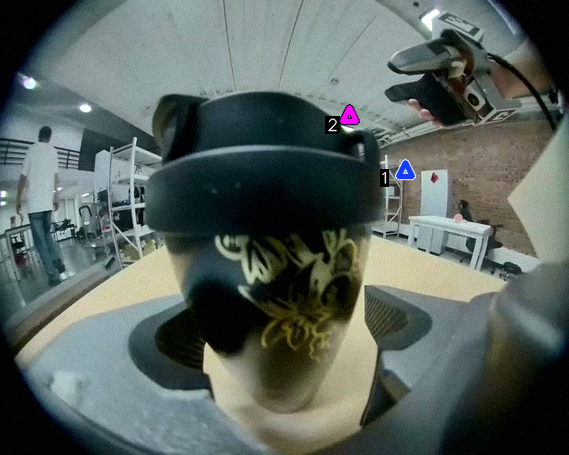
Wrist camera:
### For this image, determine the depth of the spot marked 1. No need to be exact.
2.5 meters

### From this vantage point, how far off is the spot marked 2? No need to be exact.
2.0 meters

